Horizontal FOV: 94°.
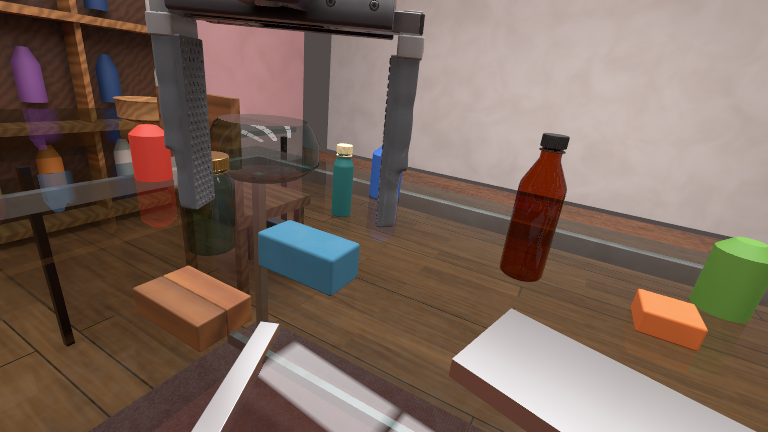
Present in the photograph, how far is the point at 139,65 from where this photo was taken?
7.863ft

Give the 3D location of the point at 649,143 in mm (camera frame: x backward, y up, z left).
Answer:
(-3467, 703, -2576)

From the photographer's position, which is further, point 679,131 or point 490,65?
point 490,65

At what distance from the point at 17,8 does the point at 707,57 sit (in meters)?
4.80

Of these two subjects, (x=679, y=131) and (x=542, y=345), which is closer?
(x=542, y=345)

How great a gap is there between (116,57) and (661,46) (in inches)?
171.46

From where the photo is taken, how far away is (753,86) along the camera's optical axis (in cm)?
302.2

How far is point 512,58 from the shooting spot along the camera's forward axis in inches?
151.33

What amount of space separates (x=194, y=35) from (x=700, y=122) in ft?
14.19

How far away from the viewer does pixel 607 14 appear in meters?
3.36

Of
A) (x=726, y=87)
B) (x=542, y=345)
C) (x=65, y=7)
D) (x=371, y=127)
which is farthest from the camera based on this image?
(x=371, y=127)

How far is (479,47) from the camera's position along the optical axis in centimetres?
397.3

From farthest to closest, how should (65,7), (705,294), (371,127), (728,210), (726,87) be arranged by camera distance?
(371,127)
(728,210)
(726,87)
(65,7)
(705,294)

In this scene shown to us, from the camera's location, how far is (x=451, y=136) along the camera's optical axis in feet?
14.42

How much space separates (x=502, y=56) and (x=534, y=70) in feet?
1.24

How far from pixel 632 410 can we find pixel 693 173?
4.15 meters

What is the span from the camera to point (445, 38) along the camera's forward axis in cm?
412.2

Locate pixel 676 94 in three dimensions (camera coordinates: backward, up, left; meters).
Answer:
(-3.275, 1.113, -2.680)

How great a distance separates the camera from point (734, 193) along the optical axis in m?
3.26

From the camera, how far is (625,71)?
3.41 m

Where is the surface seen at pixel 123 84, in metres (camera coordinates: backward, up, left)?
(-2.344, 0.862, 1.708)

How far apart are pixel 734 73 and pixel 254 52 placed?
4.36 meters
